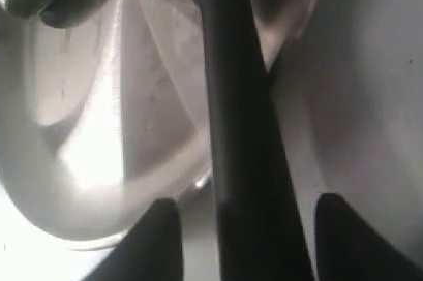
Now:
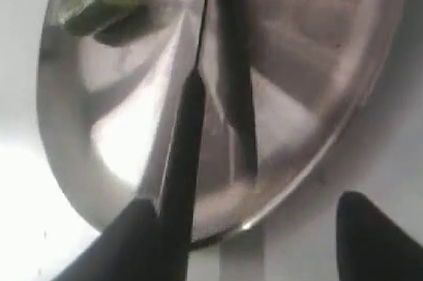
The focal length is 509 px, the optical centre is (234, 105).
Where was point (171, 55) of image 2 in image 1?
[118, 21]
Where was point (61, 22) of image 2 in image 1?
[1, 1]
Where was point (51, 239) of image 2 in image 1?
[12, 248]
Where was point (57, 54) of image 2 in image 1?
[4, 44]
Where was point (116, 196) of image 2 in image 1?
[68, 188]
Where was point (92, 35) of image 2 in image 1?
[36, 15]
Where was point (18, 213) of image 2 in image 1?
out of view
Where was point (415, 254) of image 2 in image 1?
on the gripper
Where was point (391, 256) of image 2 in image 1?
on the gripper
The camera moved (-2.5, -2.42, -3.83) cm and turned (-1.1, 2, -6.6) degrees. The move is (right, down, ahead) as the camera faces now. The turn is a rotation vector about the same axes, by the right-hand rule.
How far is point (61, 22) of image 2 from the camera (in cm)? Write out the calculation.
In image 1: (1, 1)
Lens distortion: small
With the camera's turn undone = (1, 1) rotated by (1.1, -2, 6.6) degrees = (-7, -39)
Shift in x = -7 - 61 = -68 px
Pixels from centre = -7 - 234 = -241 px
Depth = (focal length × move right - pixels from centre × move ahead) / shift = (509 × (-2.5) - (-241) × (-3.83)) / (-68) = (-1272.5 - 923.03) / (-68) = -2195.53 / (-68) = 32.3 cm
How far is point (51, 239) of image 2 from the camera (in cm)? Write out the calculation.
In image 1: (12, 248)
Lens distortion: small
With the camera's turn undone = (12, 248) rotated by (1.1, -2, 6.6) degrees = (-23, 212)
Shift in x = -23 - 51 = -74 px
Pixels from centre = -23 - 234 = -257 px
Depth = (focal length × move right - pixels from centre × move ahead) / shift = (509 × (-2.5) - (-257) × (-3.83)) / (-74) = (-1272.5 - 984.31) / (-74) = -2256.81 / (-74) = 30.5 cm
